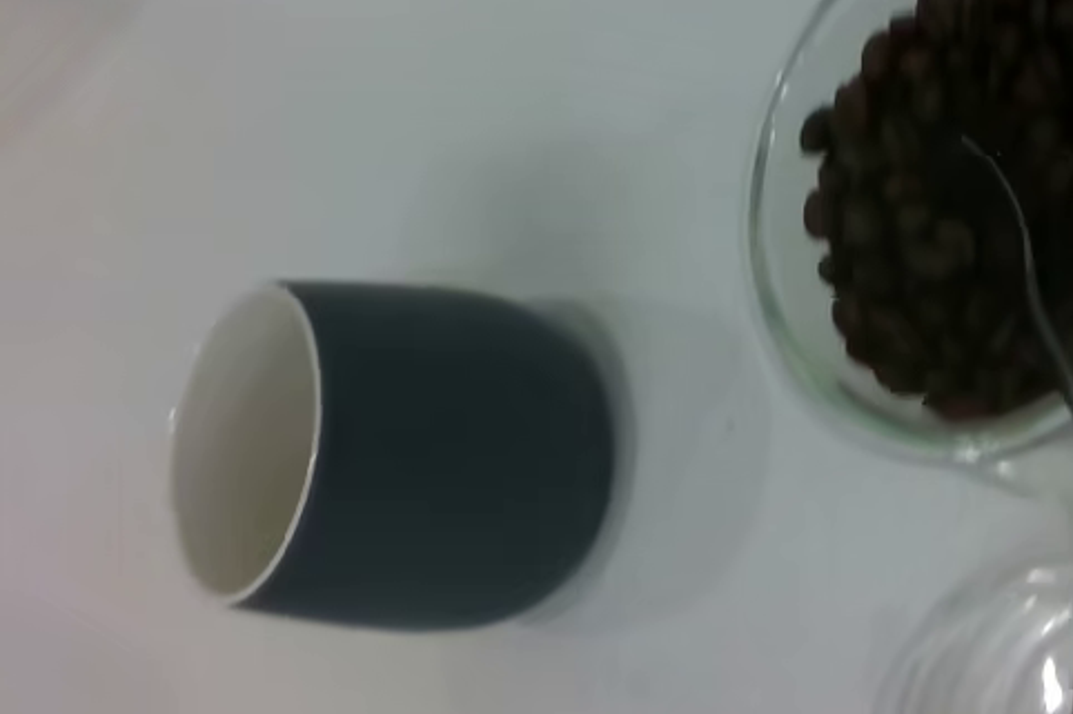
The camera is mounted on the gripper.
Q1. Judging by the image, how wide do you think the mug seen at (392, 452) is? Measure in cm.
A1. The mug seen at (392, 452): about 11.3 cm.

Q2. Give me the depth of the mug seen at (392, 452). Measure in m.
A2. About 0.312 m.

